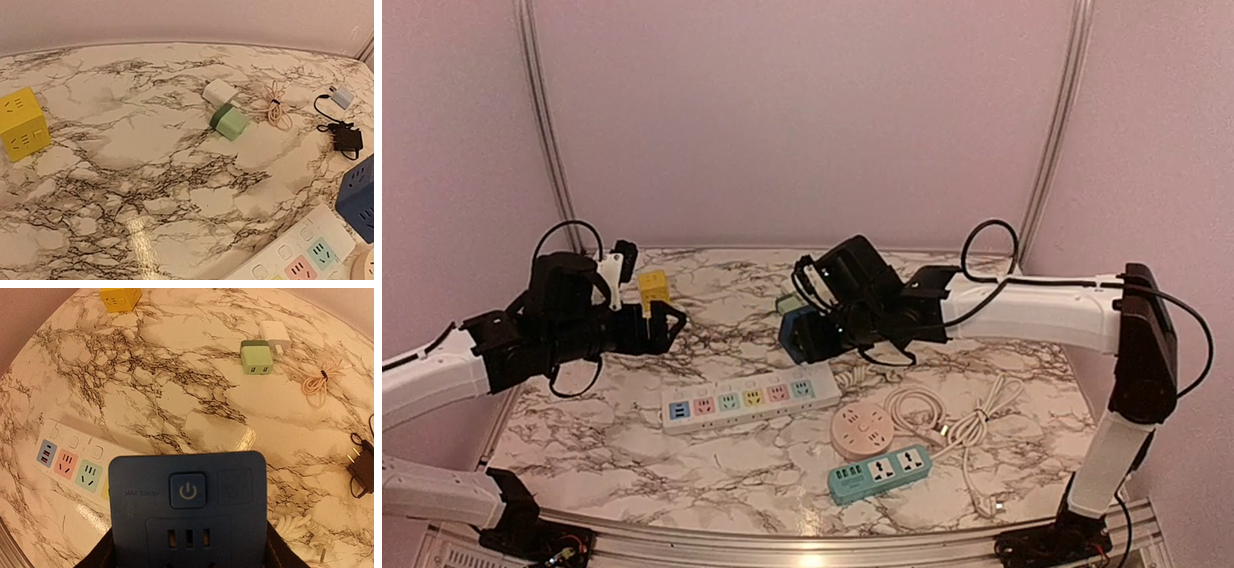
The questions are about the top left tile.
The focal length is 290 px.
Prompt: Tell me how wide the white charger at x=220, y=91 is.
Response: Maybe 4.4 centimetres.

